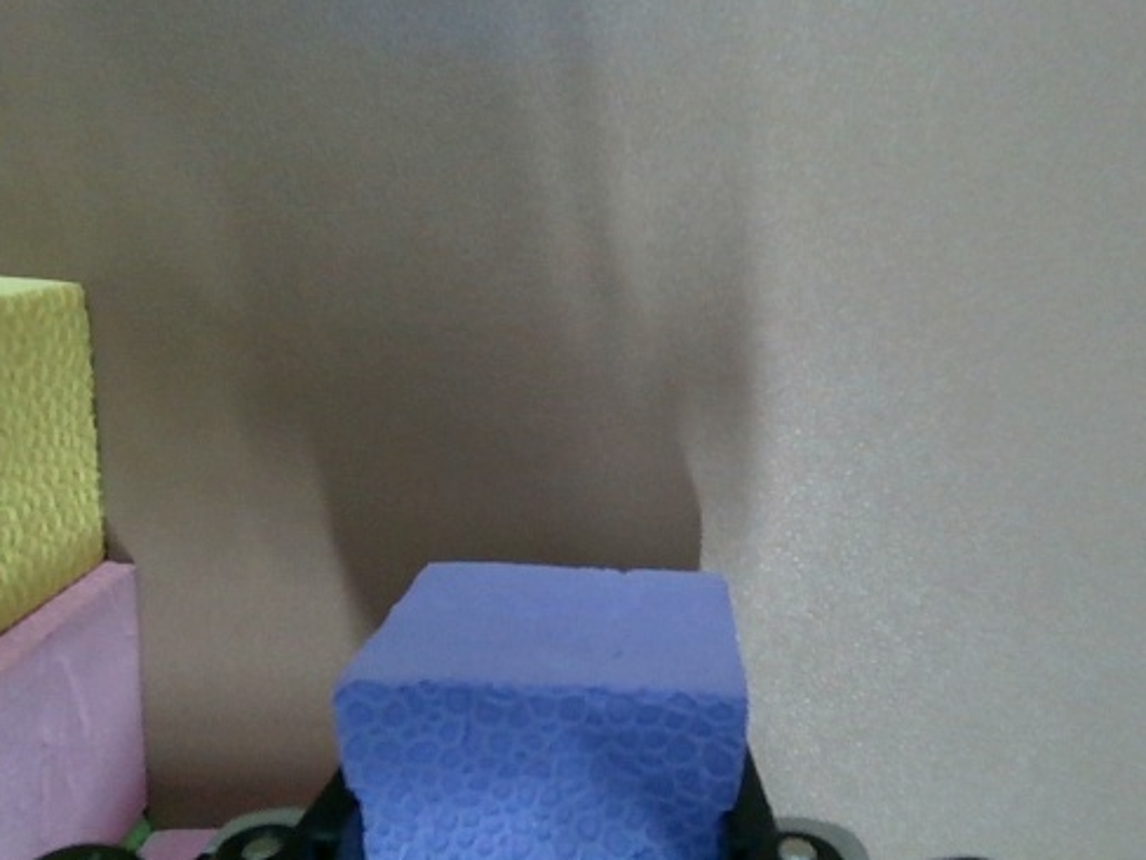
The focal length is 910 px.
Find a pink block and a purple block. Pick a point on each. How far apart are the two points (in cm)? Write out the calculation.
Pink block: pixel (12, 762), depth ≈ 15.8 cm
Purple block: pixel (541, 720), depth ≈ 12.6 cm
Gap in the image plane ≈ 9.6 cm
Depth gap = 15.8 - 12.6 = 3.2 cm
Distance = √(gap in the image plane² + depth gap²) = √(9.6² + 3.2²) = 10.1 cm
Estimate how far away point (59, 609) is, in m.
0.172
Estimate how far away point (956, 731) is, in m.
0.203
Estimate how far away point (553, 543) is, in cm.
19.1
